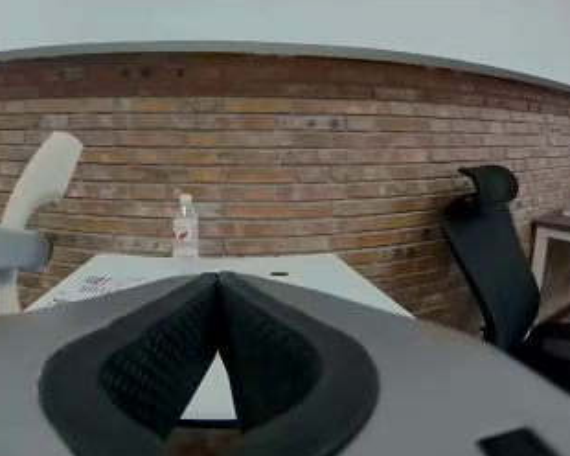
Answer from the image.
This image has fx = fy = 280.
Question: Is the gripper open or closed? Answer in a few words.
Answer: Closed, with fingertips touching

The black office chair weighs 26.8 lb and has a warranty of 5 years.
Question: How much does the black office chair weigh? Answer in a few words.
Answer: 26.8 lb

Question: How far from the camera would you say pixel (x=195, y=193) is?
Answer: The depth is 87.2cm.

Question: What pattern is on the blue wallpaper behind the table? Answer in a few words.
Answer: It's a reddish-brown brick wall, not wallpaper

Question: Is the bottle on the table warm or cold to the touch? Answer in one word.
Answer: Unknown

